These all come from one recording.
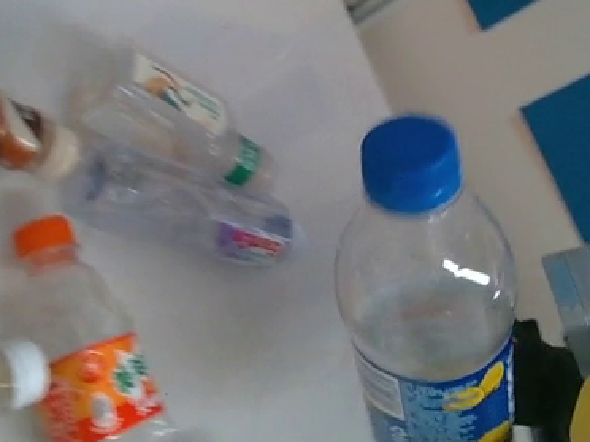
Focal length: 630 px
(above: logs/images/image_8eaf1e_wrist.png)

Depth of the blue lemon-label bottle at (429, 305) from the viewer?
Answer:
Approx. 22.7 centimeters.
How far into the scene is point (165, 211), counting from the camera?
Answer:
Approx. 37.8 centimeters.
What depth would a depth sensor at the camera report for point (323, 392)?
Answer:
Approx. 49.1 centimeters.
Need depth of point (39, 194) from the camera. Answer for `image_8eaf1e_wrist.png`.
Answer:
Approx. 35.8 centimeters.
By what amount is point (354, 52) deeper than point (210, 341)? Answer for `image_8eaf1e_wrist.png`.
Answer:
Approx. 37.1 centimeters.
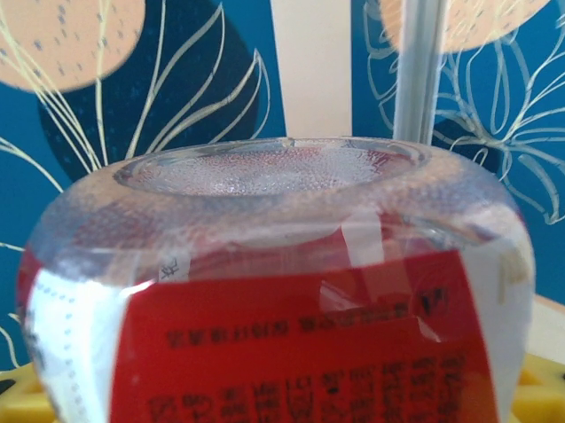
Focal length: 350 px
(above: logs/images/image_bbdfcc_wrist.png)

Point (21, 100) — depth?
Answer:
Approx. 18.0 centimeters.
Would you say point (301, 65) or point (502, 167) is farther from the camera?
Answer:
Point (502, 167).
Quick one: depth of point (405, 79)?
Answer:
Approx. 44.7 centimeters.
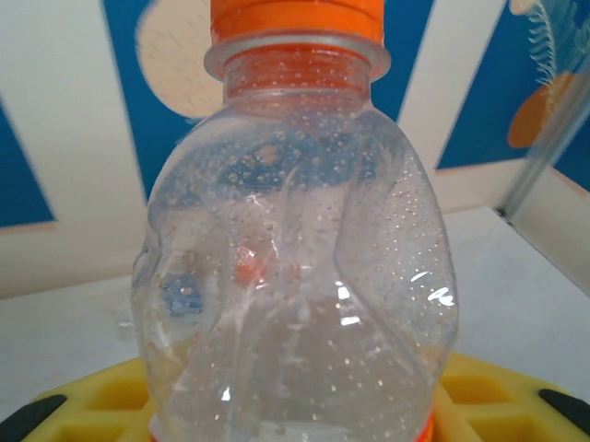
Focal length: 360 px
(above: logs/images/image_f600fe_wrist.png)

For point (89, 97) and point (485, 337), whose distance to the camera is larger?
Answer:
Point (485, 337).
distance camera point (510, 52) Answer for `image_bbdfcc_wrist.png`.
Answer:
Approx. 38.6 centimeters.
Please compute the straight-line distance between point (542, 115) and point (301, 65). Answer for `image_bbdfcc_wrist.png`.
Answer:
Approx. 29.1 centimeters.
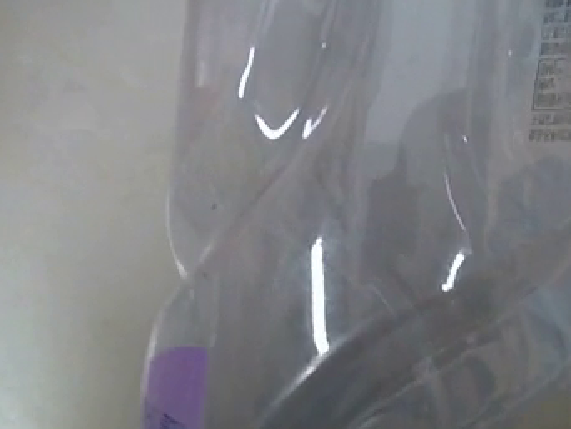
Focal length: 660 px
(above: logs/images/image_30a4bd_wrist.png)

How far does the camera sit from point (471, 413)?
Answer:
Approx. 10.4 centimeters.
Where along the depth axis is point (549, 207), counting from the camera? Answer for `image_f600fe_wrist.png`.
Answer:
Approx. 80.3 centimeters.
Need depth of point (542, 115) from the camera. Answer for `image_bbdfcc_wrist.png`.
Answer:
Approx. 39.3 centimeters.
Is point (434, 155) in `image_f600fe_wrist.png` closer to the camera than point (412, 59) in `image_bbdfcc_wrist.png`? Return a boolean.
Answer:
False
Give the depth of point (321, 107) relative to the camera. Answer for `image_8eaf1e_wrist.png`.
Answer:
Approx. 66.5 centimeters.
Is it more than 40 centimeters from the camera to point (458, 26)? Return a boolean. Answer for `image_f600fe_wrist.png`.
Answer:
True
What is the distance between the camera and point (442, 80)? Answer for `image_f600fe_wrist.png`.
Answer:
Approx. 58.3 centimeters.
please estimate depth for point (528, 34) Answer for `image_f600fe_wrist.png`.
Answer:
Approx. 58.1 centimeters.
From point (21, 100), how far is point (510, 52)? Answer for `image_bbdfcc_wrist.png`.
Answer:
Approx. 45.8 centimeters.
